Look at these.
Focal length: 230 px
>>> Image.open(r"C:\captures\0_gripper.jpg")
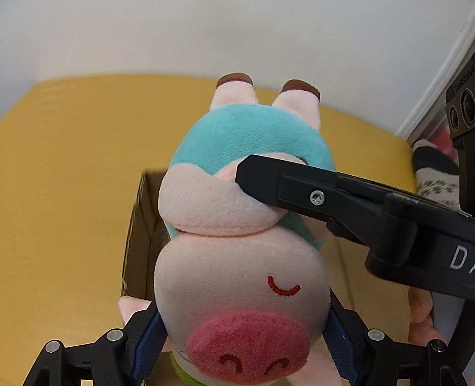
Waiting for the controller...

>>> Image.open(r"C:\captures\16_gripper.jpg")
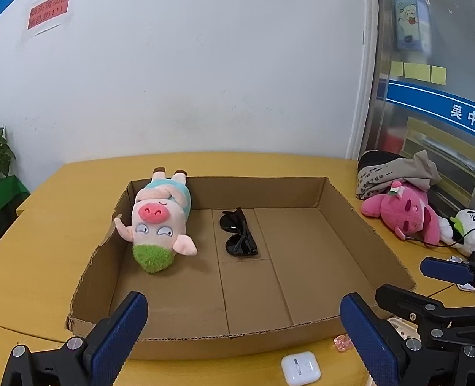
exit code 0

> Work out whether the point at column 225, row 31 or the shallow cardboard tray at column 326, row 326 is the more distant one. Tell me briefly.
The point at column 225, row 31 lies farther out.
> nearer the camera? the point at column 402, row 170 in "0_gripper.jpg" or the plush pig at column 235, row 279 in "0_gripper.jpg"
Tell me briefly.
The plush pig at column 235, row 279 in "0_gripper.jpg" is closer.
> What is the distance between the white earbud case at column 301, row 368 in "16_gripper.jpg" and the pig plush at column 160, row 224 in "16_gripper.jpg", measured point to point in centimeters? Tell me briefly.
That's roughly 27.0 centimetres.
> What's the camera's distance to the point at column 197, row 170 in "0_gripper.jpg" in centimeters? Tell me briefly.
Somewhere near 10.1 centimetres.
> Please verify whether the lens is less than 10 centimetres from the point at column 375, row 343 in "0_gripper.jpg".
Yes
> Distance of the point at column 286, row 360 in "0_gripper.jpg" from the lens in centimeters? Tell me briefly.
Estimated at 6.9 centimetres.
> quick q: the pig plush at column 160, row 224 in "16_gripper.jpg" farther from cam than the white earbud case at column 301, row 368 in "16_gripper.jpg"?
Yes
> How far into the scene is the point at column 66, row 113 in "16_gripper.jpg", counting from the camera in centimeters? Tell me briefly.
Approximately 74.5 centimetres.
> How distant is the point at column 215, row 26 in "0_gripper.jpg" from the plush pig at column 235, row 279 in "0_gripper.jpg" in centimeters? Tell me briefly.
65.9 centimetres
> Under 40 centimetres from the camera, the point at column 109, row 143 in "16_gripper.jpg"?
No
